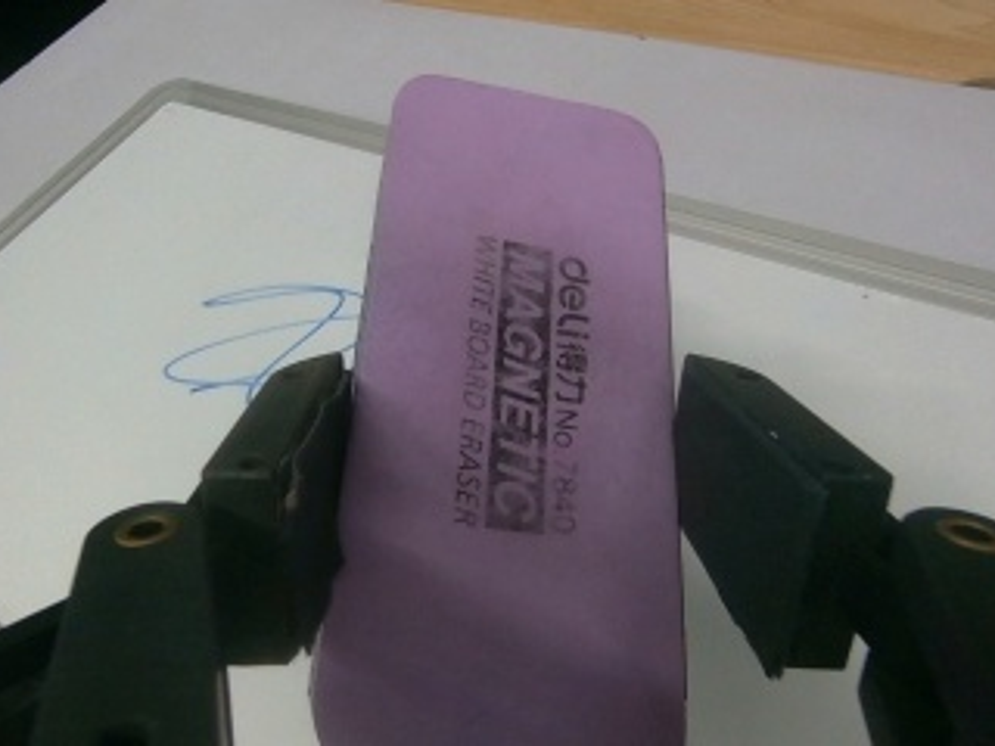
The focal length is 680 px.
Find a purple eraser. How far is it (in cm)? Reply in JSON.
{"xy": [502, 635], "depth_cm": 8.3}
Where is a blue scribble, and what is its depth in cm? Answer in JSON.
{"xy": [290, 334], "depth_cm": 26.0}
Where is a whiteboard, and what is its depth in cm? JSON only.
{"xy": [45, 402], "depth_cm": 27.0}
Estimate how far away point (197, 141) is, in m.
0.35
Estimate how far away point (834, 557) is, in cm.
6.8
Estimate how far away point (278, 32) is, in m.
0.41
